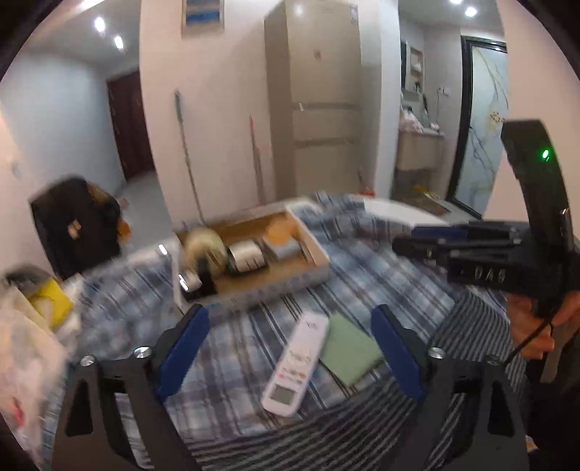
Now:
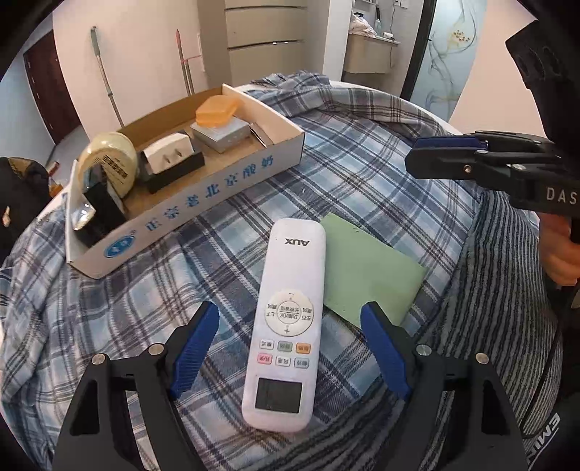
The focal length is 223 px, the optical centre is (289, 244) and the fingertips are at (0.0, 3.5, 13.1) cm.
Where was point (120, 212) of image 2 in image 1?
[214, 288]
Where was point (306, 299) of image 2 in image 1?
[309, 352]
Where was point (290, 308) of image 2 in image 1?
[300, 355]
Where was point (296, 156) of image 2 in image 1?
[325, 275]
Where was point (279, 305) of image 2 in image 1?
[294, 353]
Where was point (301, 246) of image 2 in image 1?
[314, 327]
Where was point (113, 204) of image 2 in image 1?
[212, 283]
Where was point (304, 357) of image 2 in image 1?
[301, 379]
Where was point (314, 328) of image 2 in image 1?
[309, 367]
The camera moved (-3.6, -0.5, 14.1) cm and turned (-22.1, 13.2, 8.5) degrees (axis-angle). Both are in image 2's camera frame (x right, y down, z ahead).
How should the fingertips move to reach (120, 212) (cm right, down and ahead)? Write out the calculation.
In image 1: (214, 288)
Lens distortion: too large to triangulate
Depth by eye ≈ 15.2 cm
Right of the camera ≈ -14.7 cm
Down from the camera ≈ -2.8 cm
From the fingertips = (right, down, depth) − fingertips = (-14.7, -2.8, 15.2) − (0.0, 3.5, 13.1) = (-14.7, -6.3, 2.1) cm
Between the fingers? no
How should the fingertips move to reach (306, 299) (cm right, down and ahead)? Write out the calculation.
In image 1: (309, 352)
Lens distortion: too large to triangulate
Depth by eye ≈ 13.3 cm
Right of the camera = (x − centre x) × depth / focal length = (306 − 289) × 13.3 / 223 = 1.0 cm
Down from the camera = (y − centre y) × depth / focal length = (299 − 244) × 13.3 / 223 = 3.3 cm
From the fingertips = (right, down, depth) − fingertips = (1.0, 3.3, 13.3) − (0.0, 3.5, 13.1) = (1.0, -0.2, 0.2) cm
Between the fingers? yes
